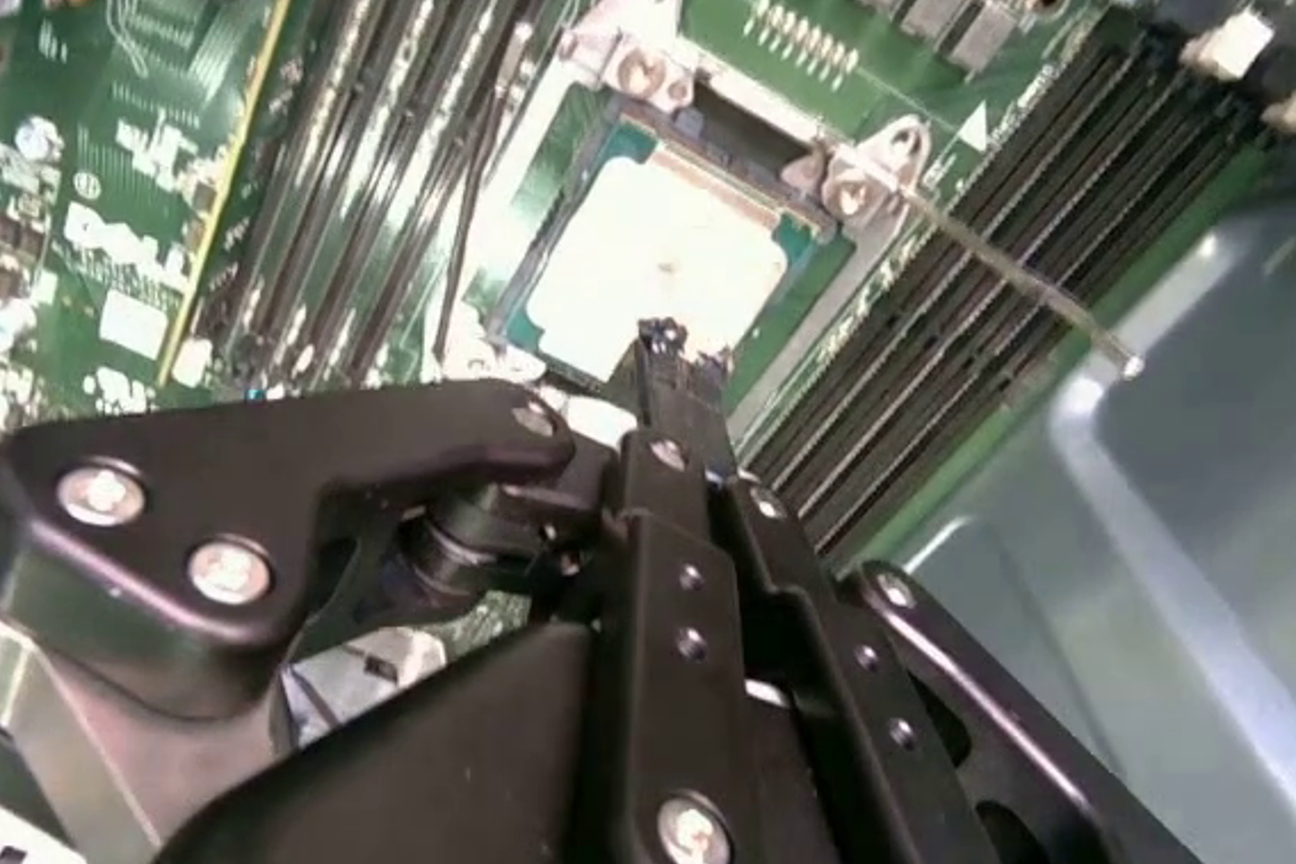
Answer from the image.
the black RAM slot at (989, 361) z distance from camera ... 19.5 cm
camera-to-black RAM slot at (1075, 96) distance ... 16.3 cm
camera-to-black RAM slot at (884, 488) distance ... 21.4 cm
